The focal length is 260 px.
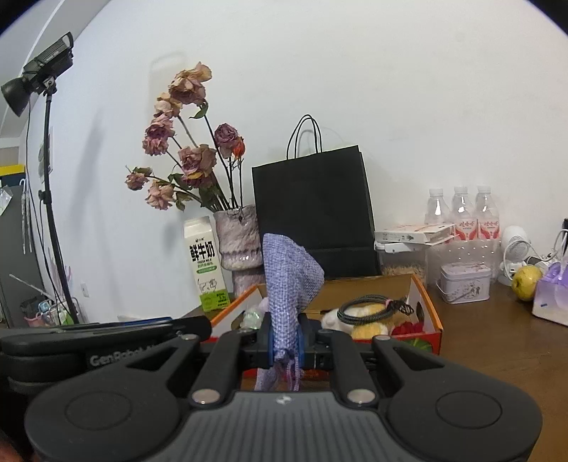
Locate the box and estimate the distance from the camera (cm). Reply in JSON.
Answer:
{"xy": [428, 309], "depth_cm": 32.3}

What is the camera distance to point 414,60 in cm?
45.1

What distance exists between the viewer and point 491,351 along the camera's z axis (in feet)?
0.896

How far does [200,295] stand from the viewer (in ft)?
2.088

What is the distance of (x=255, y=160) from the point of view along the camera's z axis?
680mm

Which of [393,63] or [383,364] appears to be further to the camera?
[393,63]

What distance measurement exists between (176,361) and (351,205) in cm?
48.0

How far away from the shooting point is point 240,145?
45.5 centimetres

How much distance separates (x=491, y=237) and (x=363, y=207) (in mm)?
311

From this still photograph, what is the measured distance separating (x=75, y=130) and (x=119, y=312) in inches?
42.24

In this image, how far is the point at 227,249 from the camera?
0.624 meters

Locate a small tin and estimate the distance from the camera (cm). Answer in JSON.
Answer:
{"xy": [465, 282], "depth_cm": 42.5}

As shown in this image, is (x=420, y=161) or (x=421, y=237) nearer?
(x=421, y=237)

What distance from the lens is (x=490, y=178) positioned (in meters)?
0.460

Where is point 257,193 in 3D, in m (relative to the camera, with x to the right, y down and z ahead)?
(-0.062, -0.142, 0.586)

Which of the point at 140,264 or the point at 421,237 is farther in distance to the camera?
the point at 140,264

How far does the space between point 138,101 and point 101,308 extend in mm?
1126

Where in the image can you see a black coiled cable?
(369, 305)

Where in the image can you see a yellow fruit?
(526, 282)

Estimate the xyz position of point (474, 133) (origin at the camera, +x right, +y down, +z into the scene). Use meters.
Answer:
(0.443, -0.288, 0.448)

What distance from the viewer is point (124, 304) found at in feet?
3.638

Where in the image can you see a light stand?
[47, 197]

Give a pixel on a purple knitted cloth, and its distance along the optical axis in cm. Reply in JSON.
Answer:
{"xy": [289, 280], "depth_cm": 12.5}
